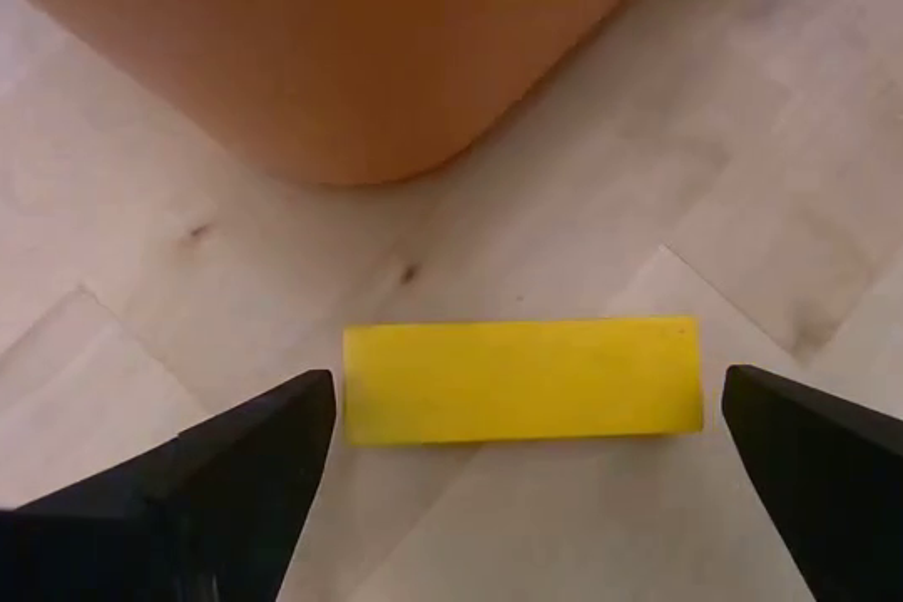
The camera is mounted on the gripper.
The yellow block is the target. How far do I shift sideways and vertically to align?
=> Left 0.1 centimeters, then up 0.3 centimeters
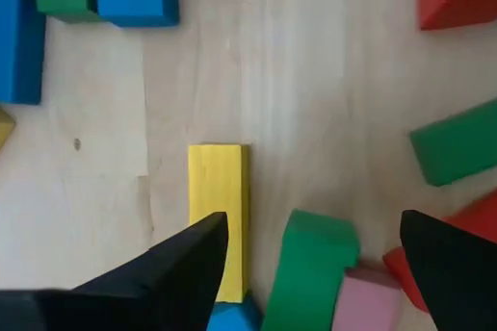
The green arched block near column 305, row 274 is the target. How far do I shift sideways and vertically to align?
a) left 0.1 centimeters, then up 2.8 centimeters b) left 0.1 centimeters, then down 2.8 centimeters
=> b
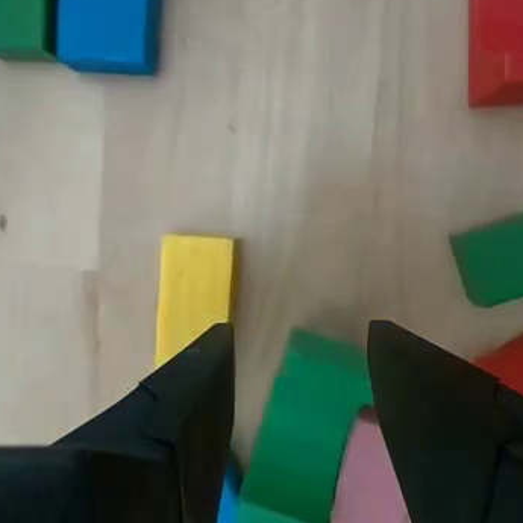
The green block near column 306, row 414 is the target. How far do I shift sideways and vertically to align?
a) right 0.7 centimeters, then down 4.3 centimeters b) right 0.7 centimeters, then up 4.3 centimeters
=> a
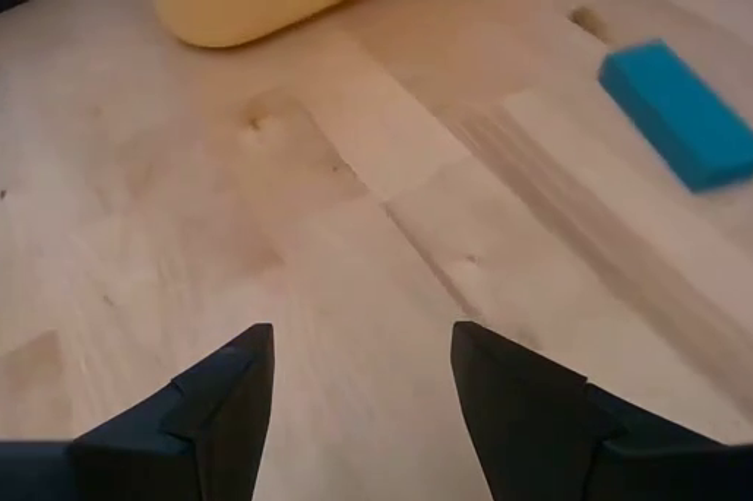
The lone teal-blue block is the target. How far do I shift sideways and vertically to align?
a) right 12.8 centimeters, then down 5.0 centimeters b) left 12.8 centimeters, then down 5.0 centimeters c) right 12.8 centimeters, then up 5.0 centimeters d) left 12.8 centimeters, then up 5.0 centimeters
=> c
